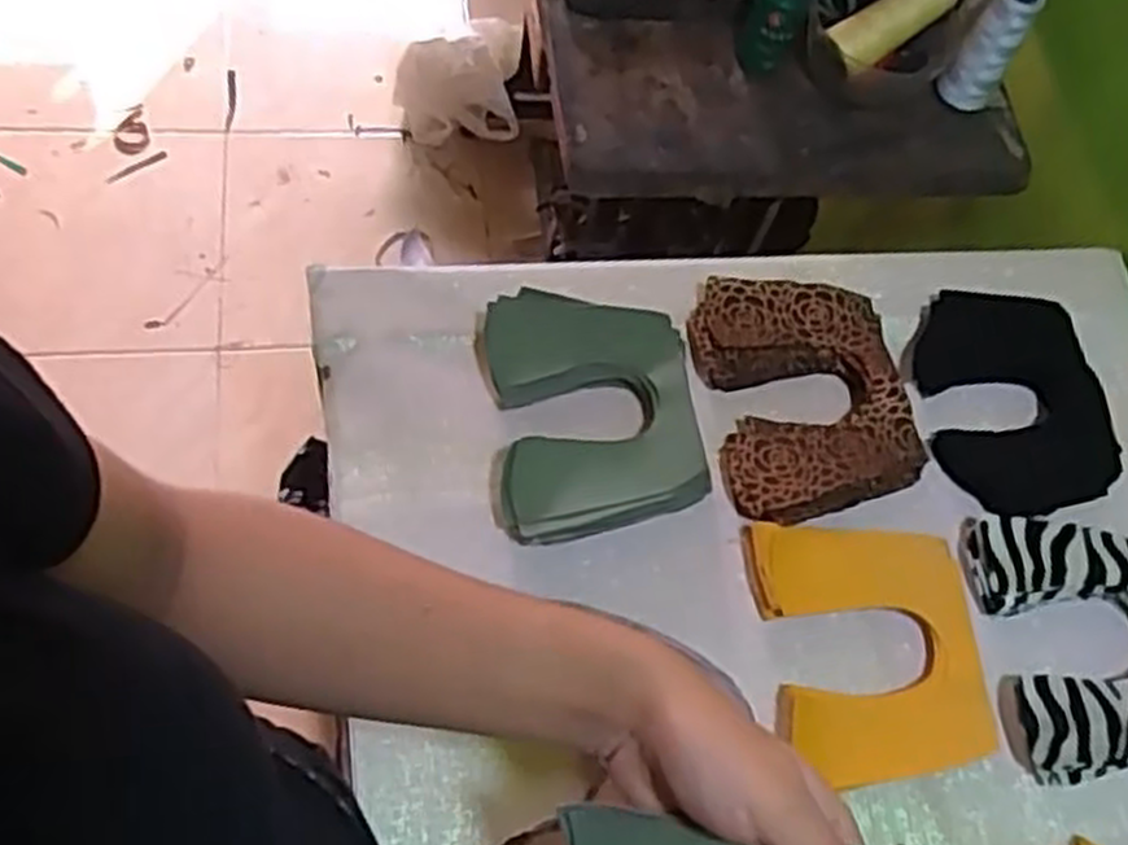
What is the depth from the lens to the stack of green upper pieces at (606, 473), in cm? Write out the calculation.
Edges: (527, 287), (528, 546)
Physical size parallel to the image plane: about 16.3 cm
Apparent size = sqrt((528 - 527)^2 + (546 - 287)^2) = 259 px
Focal length: about 1040 px
Depth = focal length * physical size / apparent size = 1040 * 16.3 / 259 = 65.5 cm
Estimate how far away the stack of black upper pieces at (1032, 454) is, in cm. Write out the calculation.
Edges: (1009, 294), (1009, 517)
Physical size parallel to the image plane: about 15.2 cm
Apparent size = 517 - 294 = 223 px
Depth = focal length * physical size / apparent size = 1040 * 15.2 / 223 = 70.9 cm
